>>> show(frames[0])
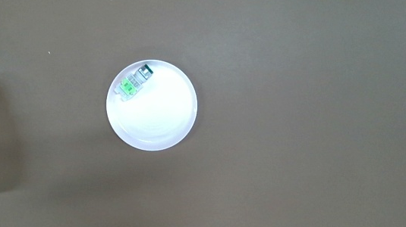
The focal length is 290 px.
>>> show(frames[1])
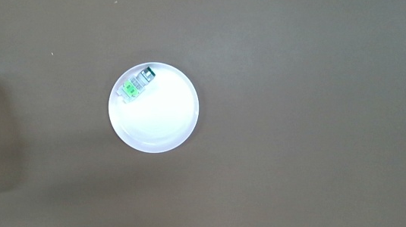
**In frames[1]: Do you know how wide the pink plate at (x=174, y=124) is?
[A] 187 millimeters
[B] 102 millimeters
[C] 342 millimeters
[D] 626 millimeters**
[A]

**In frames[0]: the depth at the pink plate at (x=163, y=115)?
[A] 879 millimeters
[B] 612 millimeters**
[B]

